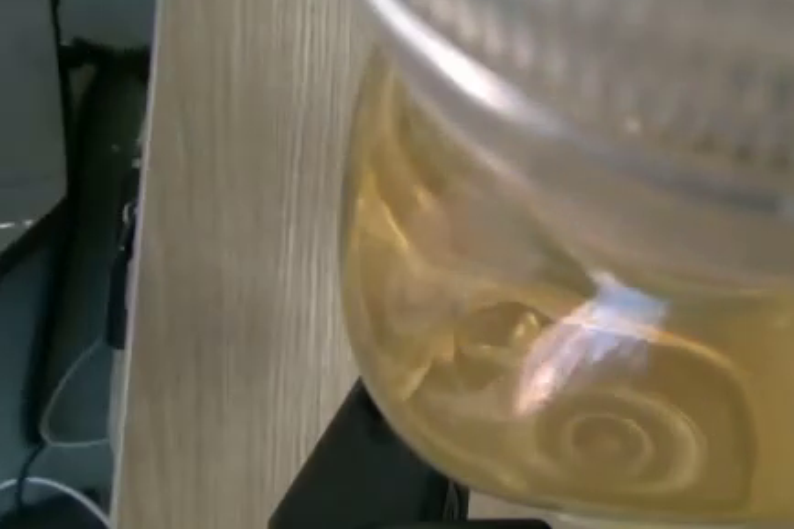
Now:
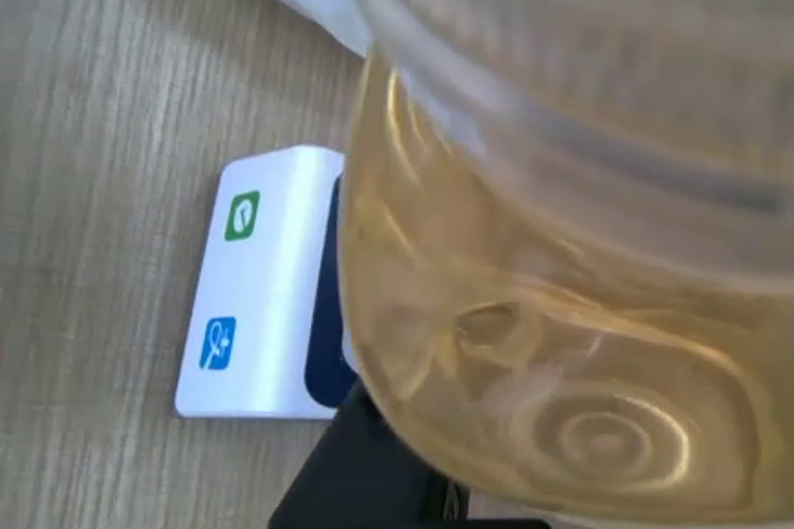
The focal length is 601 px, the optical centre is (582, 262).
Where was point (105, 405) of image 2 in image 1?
out of view
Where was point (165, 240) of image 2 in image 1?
out of view
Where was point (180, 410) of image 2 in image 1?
out of view
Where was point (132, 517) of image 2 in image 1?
out of view
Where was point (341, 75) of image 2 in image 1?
out of view
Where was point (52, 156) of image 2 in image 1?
out of view
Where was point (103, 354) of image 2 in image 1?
out of view
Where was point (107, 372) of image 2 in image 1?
out of view
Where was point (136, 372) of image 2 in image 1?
out of view
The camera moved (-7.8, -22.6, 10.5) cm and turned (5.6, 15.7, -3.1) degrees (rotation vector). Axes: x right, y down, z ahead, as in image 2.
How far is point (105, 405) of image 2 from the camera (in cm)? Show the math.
Same point in image 1: out of view, so can't triangulate
Depth ≈ 18.7 cm
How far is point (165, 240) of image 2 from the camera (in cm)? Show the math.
Same point in image 1: out of view, so can't triangulate
Depth ≈ 20.6 cm
